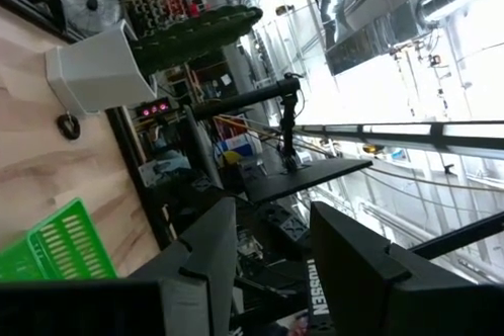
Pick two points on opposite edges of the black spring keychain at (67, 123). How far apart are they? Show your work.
True span ≈ 4.1 cm
Opposite edges: (63, 115), (75, 138)
Apparent span = √((75 - 63)² + (138 - 115)²) = 26 px
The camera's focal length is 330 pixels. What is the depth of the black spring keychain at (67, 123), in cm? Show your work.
Depth = focal length · true span / apparent span = 330 · 4.1 / 26 = 52.0 cm
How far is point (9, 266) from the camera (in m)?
0.292
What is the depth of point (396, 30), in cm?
169.8
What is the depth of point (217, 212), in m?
0.095
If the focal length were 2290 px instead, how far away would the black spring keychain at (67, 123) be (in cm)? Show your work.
Depth = focal length · true span / apparent span = 2290 · 4.1 / 26 = 361.1 cm
